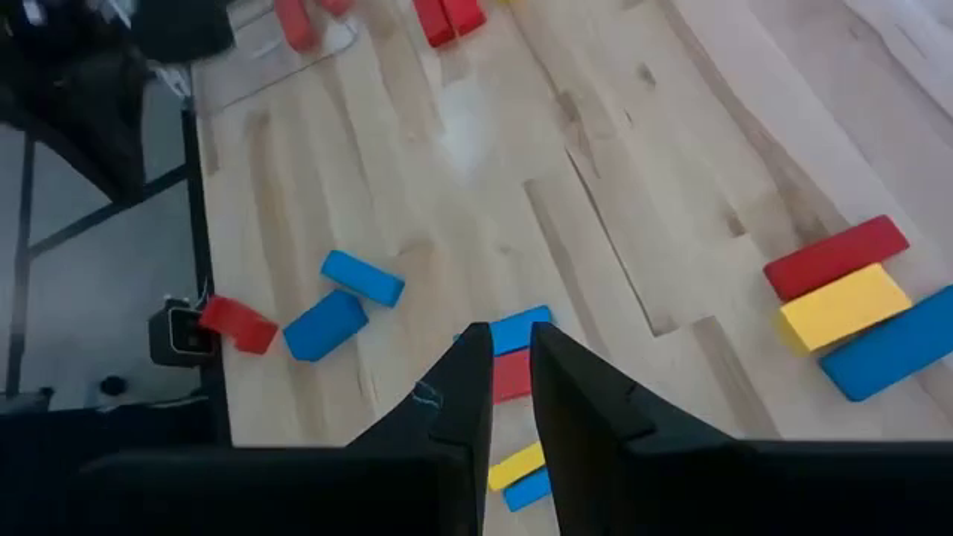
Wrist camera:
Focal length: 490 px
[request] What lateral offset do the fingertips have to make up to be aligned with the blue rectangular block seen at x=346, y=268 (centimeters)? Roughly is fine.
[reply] 12 centimeters to the left.
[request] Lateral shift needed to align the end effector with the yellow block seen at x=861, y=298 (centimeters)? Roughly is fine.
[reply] 21 centimeters to the right.
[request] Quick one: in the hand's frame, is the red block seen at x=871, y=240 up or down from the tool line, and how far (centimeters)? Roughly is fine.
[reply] 4 centimeters down.
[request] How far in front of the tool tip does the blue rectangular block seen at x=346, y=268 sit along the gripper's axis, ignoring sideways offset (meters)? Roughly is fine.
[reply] 0.29 meters.
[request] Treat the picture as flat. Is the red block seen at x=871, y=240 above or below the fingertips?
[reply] Above.
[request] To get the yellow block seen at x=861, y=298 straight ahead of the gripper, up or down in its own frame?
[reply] Down.
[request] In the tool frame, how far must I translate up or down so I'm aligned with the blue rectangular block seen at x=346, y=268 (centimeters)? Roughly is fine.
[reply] 10 centimeters down.
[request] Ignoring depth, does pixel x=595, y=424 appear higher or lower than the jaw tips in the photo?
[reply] Lower.
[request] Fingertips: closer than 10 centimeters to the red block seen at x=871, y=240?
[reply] No.
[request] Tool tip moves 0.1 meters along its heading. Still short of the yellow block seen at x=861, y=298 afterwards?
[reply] Yes.
